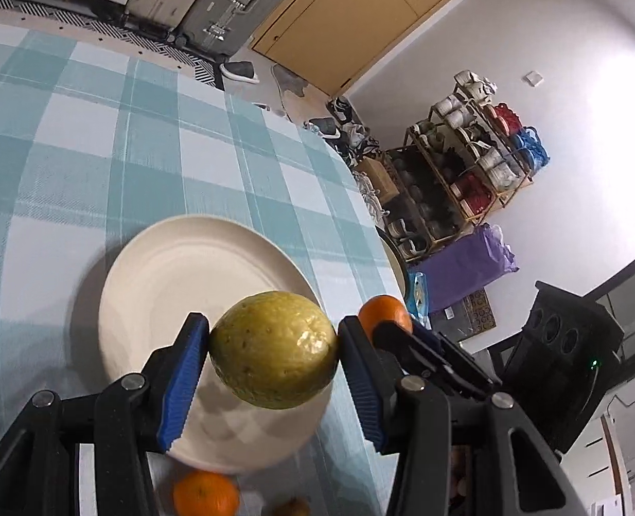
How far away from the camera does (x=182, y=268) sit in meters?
0.257

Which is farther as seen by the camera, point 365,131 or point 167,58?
point 365,131

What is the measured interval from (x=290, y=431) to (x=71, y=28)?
184.8cm

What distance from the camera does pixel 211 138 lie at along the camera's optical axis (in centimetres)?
38.2

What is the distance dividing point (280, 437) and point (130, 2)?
2.063 metres

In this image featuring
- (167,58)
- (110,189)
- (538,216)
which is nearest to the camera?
(110,189)

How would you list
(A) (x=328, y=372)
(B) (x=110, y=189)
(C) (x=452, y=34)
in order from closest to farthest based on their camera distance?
(A) (x=328, y=372) < (B) (x=110, y=189) < (C) (x=452, y=34)

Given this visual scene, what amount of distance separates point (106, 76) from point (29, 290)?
0.294 meters

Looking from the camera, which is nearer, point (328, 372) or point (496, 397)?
point (496, 397)

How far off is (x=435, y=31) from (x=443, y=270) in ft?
8.063

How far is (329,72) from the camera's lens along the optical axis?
2.835m

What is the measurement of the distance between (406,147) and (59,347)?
2421mm

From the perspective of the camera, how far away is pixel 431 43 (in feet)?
8.096

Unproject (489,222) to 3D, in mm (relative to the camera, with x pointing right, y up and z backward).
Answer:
(1155, 217, -1887)

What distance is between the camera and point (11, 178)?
0.531ft

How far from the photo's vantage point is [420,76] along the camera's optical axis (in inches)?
99.89

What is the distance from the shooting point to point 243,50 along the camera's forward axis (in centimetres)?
218.8

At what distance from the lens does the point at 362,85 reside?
2986mm

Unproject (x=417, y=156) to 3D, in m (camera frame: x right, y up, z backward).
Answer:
(0.742, 0.716, -2.139)

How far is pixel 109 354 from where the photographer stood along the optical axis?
0.165m

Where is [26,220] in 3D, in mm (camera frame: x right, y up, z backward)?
(-221, 25, -165)

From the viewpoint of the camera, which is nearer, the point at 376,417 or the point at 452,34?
the point at 376,417

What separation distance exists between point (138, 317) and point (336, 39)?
3.137 meters
